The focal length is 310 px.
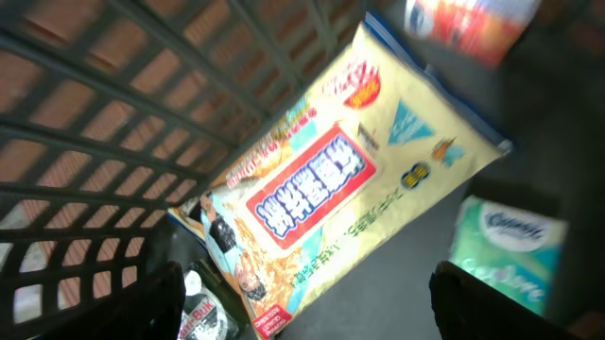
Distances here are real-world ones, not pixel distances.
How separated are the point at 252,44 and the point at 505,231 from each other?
18.7 centimetres

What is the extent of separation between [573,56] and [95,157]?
0.30 metres

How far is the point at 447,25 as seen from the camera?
20.1 centimetres

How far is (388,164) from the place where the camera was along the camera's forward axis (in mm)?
200

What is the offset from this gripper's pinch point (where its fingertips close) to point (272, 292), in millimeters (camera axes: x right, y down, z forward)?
(-21, 48, 110)

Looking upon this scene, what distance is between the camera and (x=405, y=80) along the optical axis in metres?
0.20

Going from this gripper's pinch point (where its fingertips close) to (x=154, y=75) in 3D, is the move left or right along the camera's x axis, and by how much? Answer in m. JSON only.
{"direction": "left", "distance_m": 0.074}

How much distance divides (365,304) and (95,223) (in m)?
0.20

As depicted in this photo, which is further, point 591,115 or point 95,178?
point 591,115

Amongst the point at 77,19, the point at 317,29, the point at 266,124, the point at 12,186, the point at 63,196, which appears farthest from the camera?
the point at 266,124

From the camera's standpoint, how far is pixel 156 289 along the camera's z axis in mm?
80

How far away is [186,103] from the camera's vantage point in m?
0.18

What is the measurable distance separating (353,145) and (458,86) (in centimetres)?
9.8

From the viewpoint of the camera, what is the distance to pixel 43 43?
0.364 feet

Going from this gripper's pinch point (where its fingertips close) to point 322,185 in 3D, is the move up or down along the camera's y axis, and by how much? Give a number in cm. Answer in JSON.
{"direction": "up", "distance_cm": 2.4}

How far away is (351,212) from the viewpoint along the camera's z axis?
0.20 meters

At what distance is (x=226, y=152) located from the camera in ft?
0.79

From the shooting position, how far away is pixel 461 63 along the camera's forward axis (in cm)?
22.9

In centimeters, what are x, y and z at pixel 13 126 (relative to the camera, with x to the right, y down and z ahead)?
(-12.0, -1.8, 12.5)

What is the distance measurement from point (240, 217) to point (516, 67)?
8.78 inches

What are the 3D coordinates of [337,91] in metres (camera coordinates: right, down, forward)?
(0.022, -0.054, 0.209)

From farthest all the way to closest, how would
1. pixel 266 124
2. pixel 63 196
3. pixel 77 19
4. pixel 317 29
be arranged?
pixel 266 124 > pixel 317 29 > pixel 63 196 > pixel 77 19

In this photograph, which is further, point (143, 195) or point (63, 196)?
point (143, 195)

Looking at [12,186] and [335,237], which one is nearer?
[12,186]

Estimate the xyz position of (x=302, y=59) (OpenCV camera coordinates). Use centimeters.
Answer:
(-0.2, -7.8, 21.3)

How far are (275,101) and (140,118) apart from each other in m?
0.10

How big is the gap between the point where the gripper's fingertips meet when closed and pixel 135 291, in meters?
0.05
